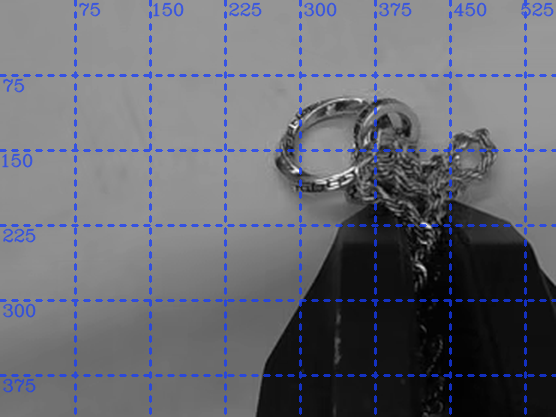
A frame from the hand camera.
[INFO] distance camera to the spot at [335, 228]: 98 mm
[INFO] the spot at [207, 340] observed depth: 93 mm
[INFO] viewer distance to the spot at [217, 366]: 91 mm
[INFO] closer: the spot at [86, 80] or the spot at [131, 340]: the spot at [131, 340]
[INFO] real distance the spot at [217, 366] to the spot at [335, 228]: 26 mm
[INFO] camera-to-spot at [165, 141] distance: 107 mm
